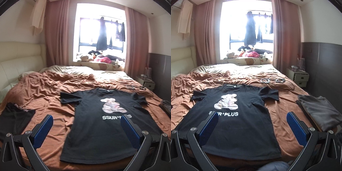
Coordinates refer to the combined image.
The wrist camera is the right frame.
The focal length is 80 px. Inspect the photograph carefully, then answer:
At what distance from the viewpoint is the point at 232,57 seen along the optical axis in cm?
177.0

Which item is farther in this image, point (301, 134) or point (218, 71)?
point (218, 71)

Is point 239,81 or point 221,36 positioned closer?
point 239,81

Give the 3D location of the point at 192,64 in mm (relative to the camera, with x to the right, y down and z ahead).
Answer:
(-1474, -506, 1488)

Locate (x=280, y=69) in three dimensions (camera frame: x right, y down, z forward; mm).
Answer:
(532, -361, 1799)

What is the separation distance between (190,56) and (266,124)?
2.084 metres

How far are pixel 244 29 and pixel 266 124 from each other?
7.848ft

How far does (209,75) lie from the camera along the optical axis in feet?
3.399

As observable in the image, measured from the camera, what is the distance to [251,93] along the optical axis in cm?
68.1

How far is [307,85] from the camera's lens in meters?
1.607

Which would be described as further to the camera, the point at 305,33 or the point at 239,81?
the point at 305,33

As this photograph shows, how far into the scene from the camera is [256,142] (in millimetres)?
269

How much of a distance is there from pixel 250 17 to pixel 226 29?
0.777 meters

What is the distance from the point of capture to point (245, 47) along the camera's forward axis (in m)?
2.241

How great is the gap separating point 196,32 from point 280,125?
2266mm

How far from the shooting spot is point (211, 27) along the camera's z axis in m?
1.324

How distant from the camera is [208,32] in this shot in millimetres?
1344
